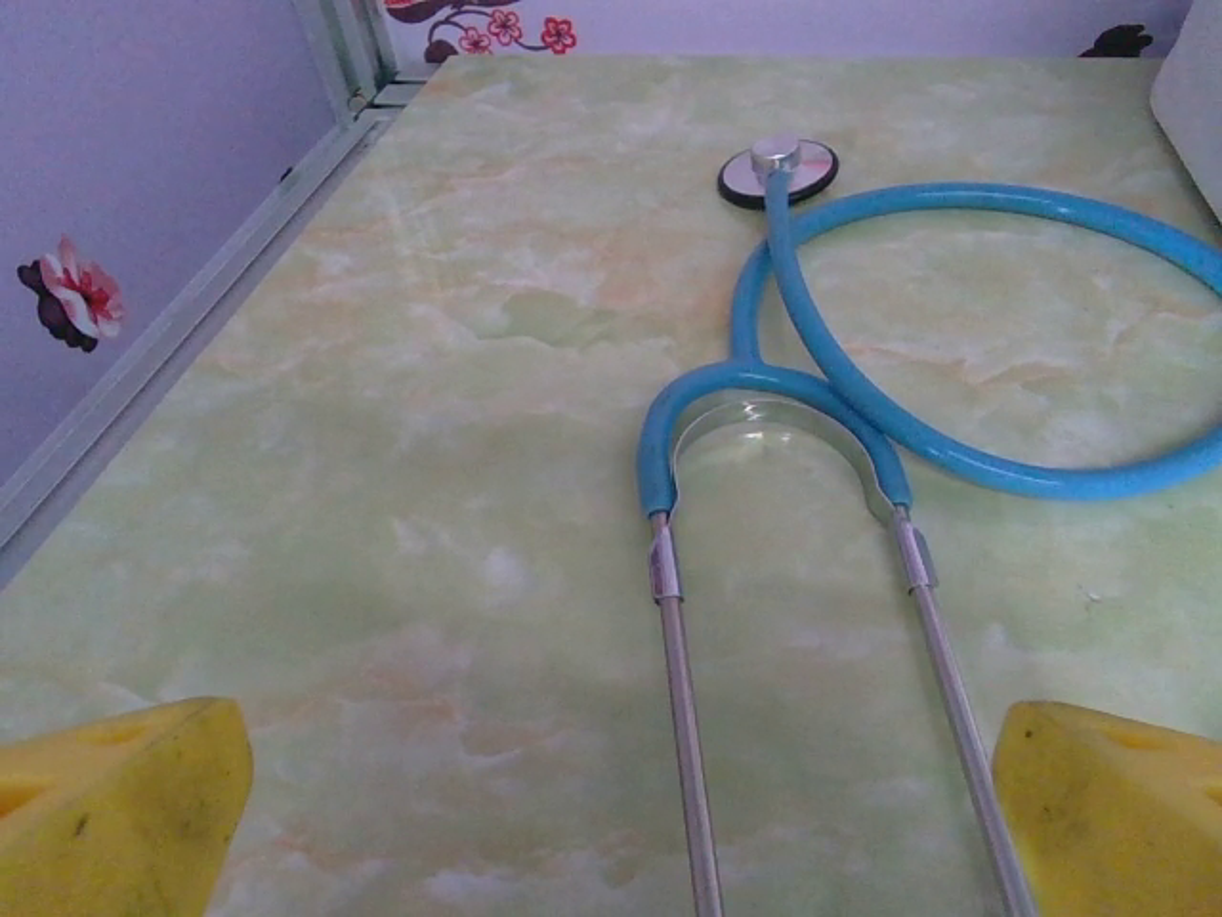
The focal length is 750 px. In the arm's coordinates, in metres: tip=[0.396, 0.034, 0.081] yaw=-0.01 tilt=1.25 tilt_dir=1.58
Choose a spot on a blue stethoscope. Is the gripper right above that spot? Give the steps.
Blue stethoscope: at (846, 409)
Spot straight below the gripper: (643, 846)
Offset right in the image: about 0.057 m
Offset up in the image: about 0.107 m
Image right, in the arm's axes = (cos(yaw), sin(yaw)) = (cos(-0.01), sin(-0.01)) = (1.000, -0.010)
Image up, in the arm's axes = (-sin(yaw), cos(yaw)) = (0.010, 1.000)
Move = offset right * image right + offset up * image up = 0.057 * (1.000, -0.010) + 0.107 * (0.010, 1.000) = (0.058, 0.106) m
Target = tip + move = (0.396, 0.034) + (0.058, 0.106) = (0.454, 0.140) m
Length of the move = sqrt(0.058^2 + 0.106^2) = 0.121 m
Lined up (within 0.02 m)? 0.121 >= 0.02, so no
